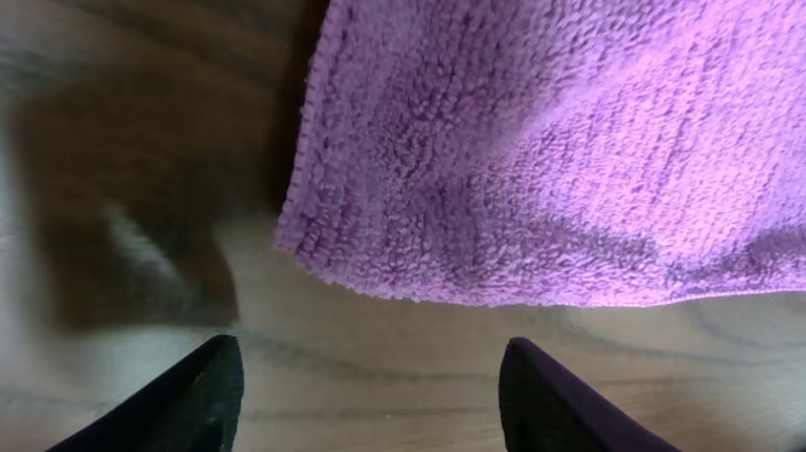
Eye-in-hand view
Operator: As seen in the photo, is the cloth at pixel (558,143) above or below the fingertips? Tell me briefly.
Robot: The cloth at pixel (558,143) appears above the fingertips in the photo.
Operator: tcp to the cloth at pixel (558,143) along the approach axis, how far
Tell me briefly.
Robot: It's 45 mm.
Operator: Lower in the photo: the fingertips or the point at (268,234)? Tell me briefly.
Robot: The fingertips are lower in the photo.
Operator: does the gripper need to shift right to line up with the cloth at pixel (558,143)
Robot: Yes.
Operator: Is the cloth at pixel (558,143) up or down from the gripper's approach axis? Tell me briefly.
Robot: The gripper should go up.
